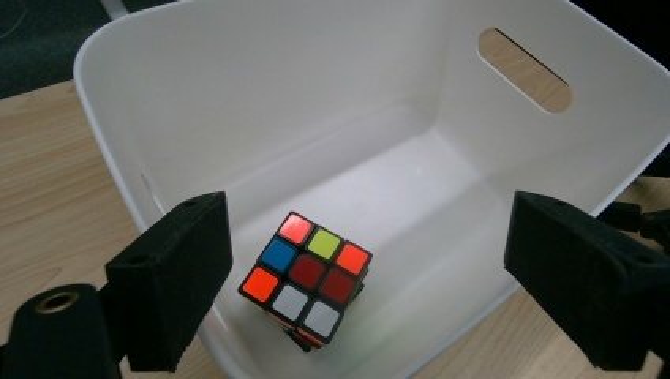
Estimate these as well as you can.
deeper object, pixel 174,237 vs pixel 417,245 ... Pixel 417,245.
range pixel 236,291 to pixel 174,237 ... 183 millimeters.
estimated depth of pixel 27,250 ... 236 millimeters.
distance camera to pixel 37,97 ... 299 millimeters.
estimated 3D distance, pixel 27,250 to pixel 417,245 ... 281 millimeters.
depth at pixel 410,322 ... 242 millimeters.
